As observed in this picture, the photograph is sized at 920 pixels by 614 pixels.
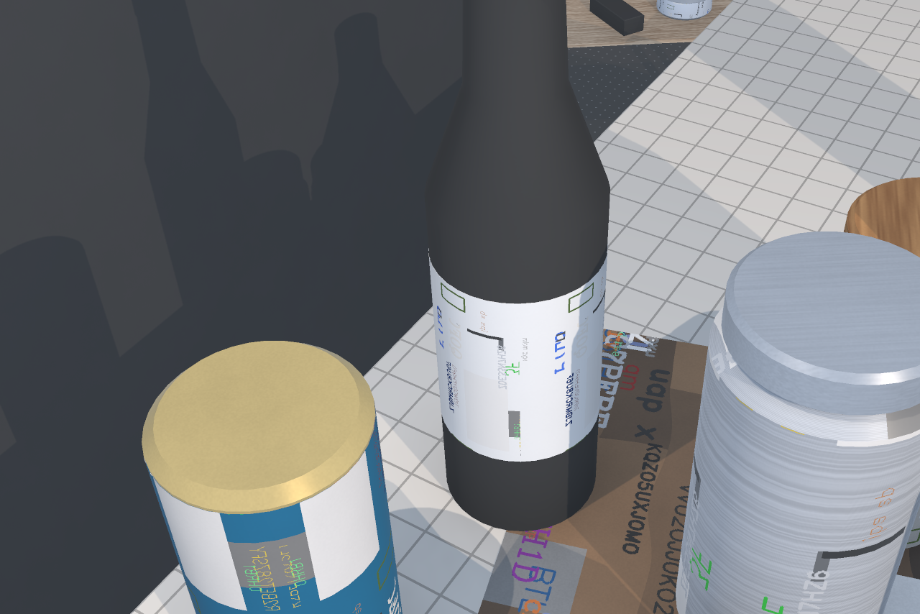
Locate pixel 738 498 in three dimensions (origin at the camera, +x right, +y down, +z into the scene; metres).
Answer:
(0.080, 0.055, 0.333)

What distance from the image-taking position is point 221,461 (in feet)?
1.022

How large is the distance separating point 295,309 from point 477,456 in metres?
0.463

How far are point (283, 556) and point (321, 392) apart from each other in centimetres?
4.7

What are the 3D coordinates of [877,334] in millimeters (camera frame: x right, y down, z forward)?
(109, 7, 300)

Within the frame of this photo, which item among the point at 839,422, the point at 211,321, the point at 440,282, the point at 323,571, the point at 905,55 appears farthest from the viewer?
the point at 211,321

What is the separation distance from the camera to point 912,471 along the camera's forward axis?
314 millimetres

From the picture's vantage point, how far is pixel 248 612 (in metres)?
0.334

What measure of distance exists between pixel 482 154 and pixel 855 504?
145 mm

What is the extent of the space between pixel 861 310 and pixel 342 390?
5.67 inches

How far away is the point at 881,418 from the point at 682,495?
159 millimetres

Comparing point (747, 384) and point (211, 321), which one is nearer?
point (747, 384)

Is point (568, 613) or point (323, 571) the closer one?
point (323, 571)

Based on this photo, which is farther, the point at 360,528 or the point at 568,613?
the point at 568,613

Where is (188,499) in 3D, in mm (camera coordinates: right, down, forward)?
(-72, 51, 306)

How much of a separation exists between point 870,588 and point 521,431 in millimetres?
124

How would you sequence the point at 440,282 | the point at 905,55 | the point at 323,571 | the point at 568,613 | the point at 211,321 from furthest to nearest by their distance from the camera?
the point at 211,321 > the point at 905,55 > the point at 568,613 > the point at 440,282 > the point at 323,571

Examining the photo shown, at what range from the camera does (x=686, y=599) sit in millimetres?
389

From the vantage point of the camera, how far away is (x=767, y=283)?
0.318 meters

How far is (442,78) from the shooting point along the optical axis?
3.052 ft

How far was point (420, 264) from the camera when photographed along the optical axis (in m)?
1.003

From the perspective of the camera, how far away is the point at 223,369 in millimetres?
338

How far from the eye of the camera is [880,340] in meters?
0.299
